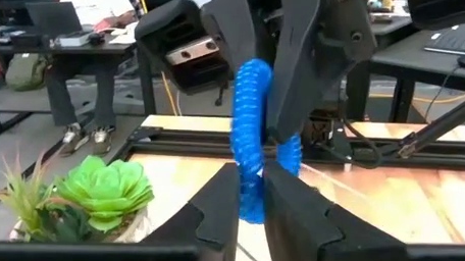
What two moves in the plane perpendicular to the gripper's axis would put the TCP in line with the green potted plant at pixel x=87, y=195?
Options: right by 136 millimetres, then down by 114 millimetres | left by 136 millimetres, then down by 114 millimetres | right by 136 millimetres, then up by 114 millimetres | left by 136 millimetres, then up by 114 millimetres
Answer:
left by 136 millimetres, then down by 114 millimetres
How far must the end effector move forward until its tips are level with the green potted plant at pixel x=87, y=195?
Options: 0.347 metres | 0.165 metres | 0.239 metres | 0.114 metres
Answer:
0.165 metres
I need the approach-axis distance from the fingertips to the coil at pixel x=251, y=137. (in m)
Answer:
0.009 metres
